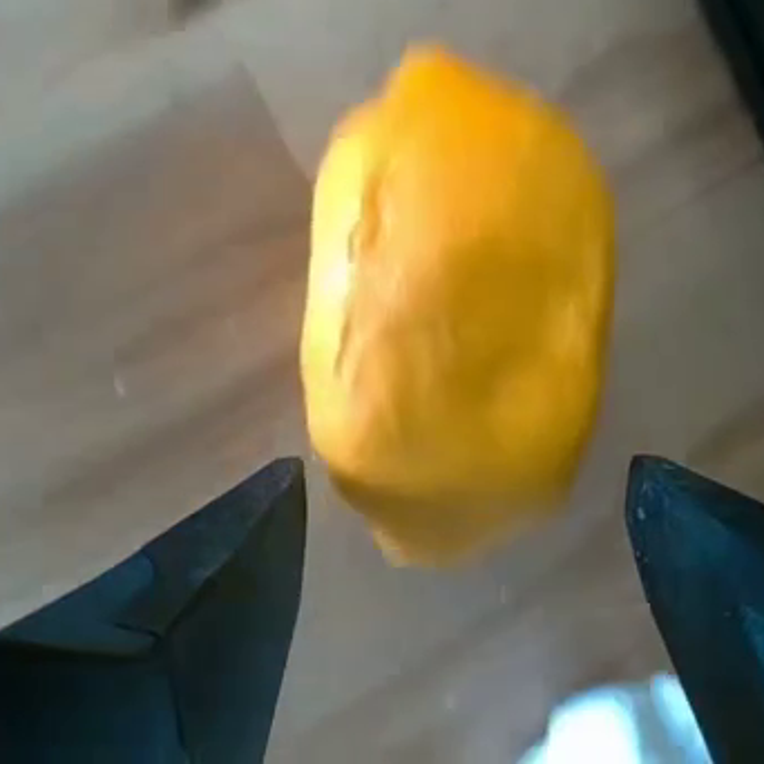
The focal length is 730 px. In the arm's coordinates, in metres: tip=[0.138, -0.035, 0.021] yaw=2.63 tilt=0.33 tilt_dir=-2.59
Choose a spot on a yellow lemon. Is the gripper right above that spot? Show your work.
Yellow lemon: pixel (461, 217)
Going straight down, the gripper lands at: (485, 487)
Gap right in the picture ≈ -0.005 m
Gap up in the picture ≈ 0.040 m
Picture right, in the arm's axes = (cos(yaw), sin(yaw)) = (cos(2.63), sin(2.63)) = (-0.872, 0.490)
Picture up, in the arm's axes = (-sin(yaw), cos(yaw)) = (-0.490, -0.872)
Move = gap right * picture right + gap up * picture up = -0.005 * (-0.872, 0.490) + 0.040 * (-0.490, -0.872) = (-0.015, -0.037) m
Goal = tip + move = (0.138, -0.035) + (-0.015, -0.037) = (0.123, -0.072) m
Distance to move = sqrt((-0.015)^2 + (-0.037)^2) = 0.040 m
Lined up (within 0.02 m)? 0.040 >= 0.02, so no
